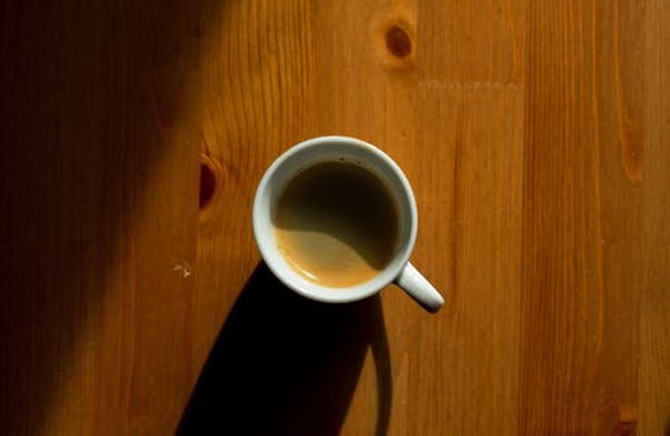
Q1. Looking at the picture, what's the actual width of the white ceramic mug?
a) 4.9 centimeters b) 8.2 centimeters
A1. b)

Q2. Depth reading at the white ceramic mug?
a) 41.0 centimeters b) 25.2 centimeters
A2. a)

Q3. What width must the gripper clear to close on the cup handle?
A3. 1.1 centimeters

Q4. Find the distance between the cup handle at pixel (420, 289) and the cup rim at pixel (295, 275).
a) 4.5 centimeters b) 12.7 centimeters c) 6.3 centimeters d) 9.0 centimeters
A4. c)

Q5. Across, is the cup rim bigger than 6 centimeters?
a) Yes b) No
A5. a)

